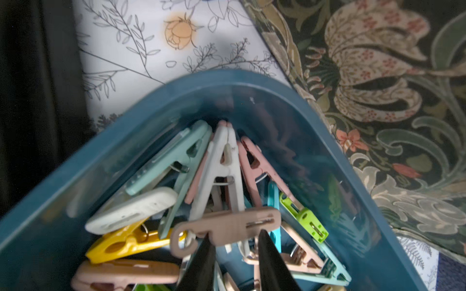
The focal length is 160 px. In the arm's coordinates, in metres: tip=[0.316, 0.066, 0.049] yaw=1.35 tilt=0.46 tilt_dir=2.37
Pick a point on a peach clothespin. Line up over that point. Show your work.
Peach clothespin: pixel (112, 275)
Where the gripper would land: (236, 238)
Error right in the image ≈ -0.072 m
Error up in the image ≈ -0.022 m
Image right, in the arm's axes = (cos(yaw), sin(yaw)) = (cos(1.35), sin(1.35)) = (0.219, 0.976)
Image up, in the arm's axes = (-sin(yaw), cos(yaw)) = (-0.976, 0.219)
Move = error right × image right + error up × image up = -0.072 × (0.219, 0.976) + (-0.022) × (-0.976, 0.219) = (0.006, -0.075) m
Goal = tip + move = (0.316, 0.066) + (0.006, -0.075) = (0.322, -0.009) m
Length of the move = √(0.006² + (-0.075)²) = 0.075 m
Lined up before the move (within 0.02 m)? 0.075 ≥ 0.02, so no
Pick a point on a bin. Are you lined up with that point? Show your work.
Bin: pixel (46, 240)
Where the gripper would land: (236, 238)
Error right in the image ≈ -0.083 m
Error up in the image ≈ 0.016 m
Image right, in the arm's axes = (cos(yaw), sin(yaw)) = (cos(1.35), sin(1.35)) = (0.219, 0.976)
Image up, in the arm's axes = (-sin(yaw), cos(yaw)) = (-0.976, 0.219)
Move = error right × image right + error up × image up = -0.083 × (0.219, 0.976) + 0.016 × (-0.976, 0.219) = (-0.034, -0.078) m
Goal = tip + move = (0.316, 0.066) + (-0.034, -0.078) = (0.282, -0.012) m
Length of the move = √((-0.034)² + (-0.078)²) = 0.085 m
Lined up (within 0.02 m)? 0.085 ≥ 0.02, so no
